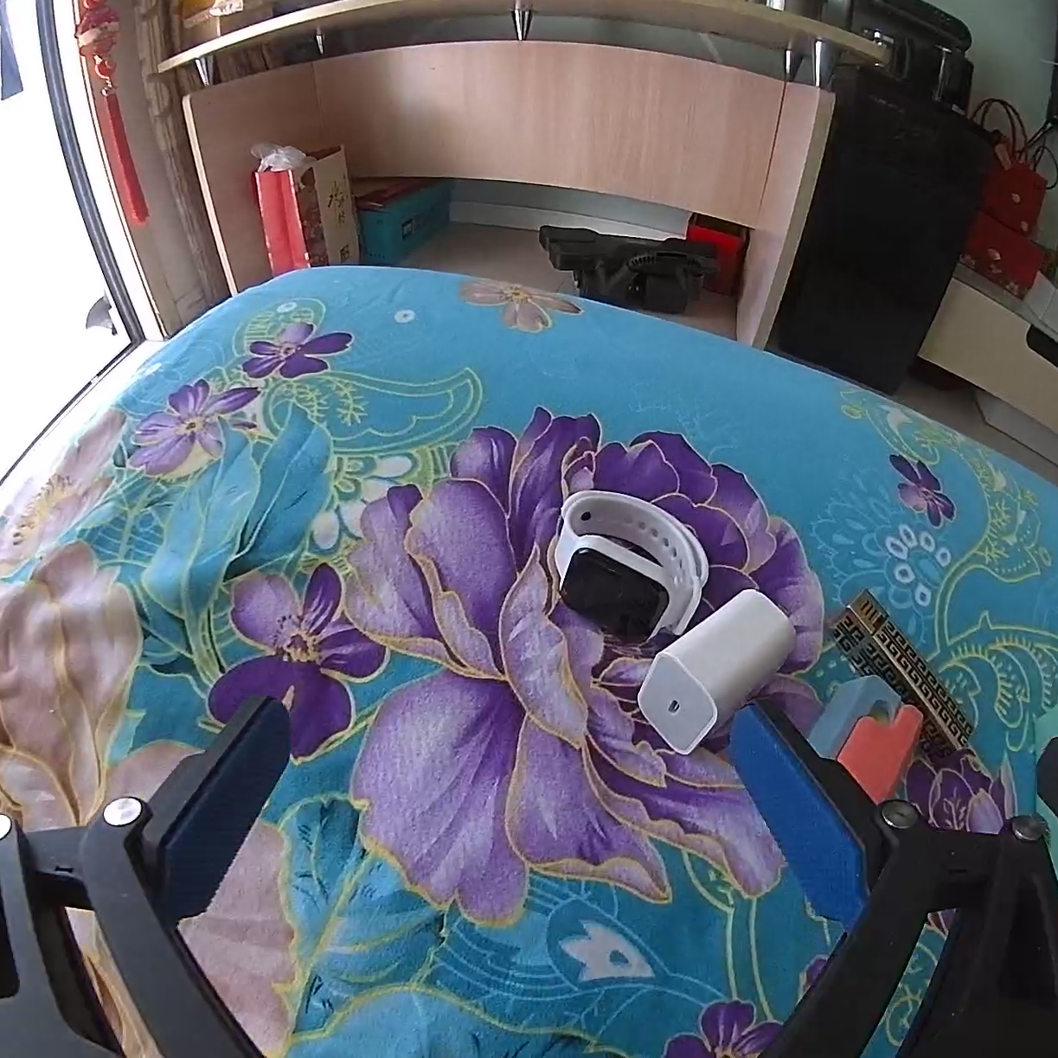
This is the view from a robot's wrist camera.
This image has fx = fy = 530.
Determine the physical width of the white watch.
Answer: About 5.3 cm, judging by the image.
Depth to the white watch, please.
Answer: The depth is 17.0 cm.
